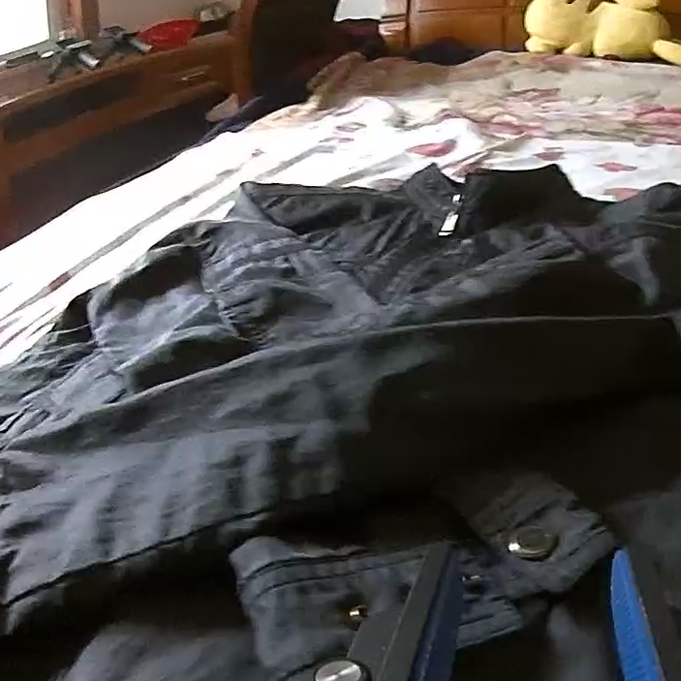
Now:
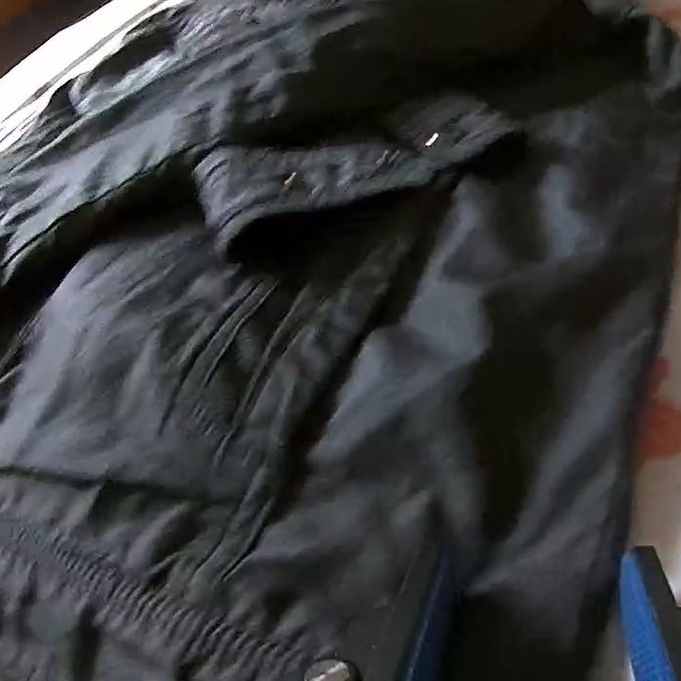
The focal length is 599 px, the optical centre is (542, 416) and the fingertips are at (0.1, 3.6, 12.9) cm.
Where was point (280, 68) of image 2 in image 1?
[330, 418]
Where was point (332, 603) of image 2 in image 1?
out of view
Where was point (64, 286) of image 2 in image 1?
[84, 665]
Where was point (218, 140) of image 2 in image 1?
[258, 522]
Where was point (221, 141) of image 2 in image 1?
[262, 525]
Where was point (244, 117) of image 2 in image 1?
[289, 488]
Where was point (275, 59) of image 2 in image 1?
[324, 403]
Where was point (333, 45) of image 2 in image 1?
[395, 394]
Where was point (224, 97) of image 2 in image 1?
[261, 449]
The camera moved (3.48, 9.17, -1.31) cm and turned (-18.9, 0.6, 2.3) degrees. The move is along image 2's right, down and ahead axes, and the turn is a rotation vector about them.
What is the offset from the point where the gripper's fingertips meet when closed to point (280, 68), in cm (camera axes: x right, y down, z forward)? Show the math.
In image 1: (330, 418)
Lens distortion: too large to triangulate
Estimated depth ≈ 21.7 cm
Right of the camera ≈ -11.8 cm
Down from the camera ≈ -15.7 cm
Offset = (right, down, depth) - fingertips = (-11.8, -15.7, 21.7) - (0.1, 3.6, 12.9) = (-11.9, -19.3, 8.8) cm
Between the fingers? no
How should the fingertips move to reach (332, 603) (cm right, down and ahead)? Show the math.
In image 1: out of view, so can't triangulate
Estimated depth ≈ 12.2 cm
Right of the camera ≈ -4.7 cm
Down from the camera ≈ 4.1 cm
Offset = (right, down, depth) - fingertips = (-4.7, 4.1, 12.2) - (0.1, 3.6, 12.9) = (-4.8, 0.5, -0.7) cm
Between the fingers? maybe
